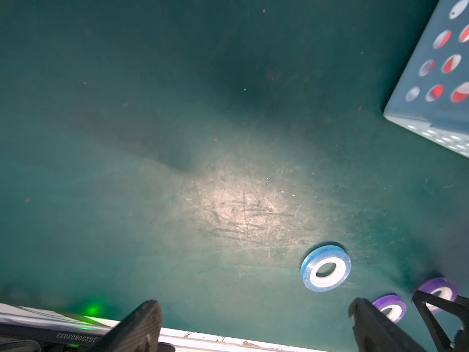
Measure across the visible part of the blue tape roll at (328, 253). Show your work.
Actual size ≈ 5.3 cm
Opposite edges: (303, 279), (348, 256)
Apparent size = sqrt((348 - 303)^2 + (279 - 256)^2) = 51 px
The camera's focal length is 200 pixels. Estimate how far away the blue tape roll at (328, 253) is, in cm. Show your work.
Distance = focal length * actual size / apparent size = 200 * 5.3 / 51 = 20.8 cm
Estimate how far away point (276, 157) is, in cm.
15.6
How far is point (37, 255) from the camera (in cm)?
16.0
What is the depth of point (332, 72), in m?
0.14
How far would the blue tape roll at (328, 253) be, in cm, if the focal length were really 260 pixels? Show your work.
Distance = focal length * actual size / apparent size = 260 * 5.3 / 51 = 27.0 cm
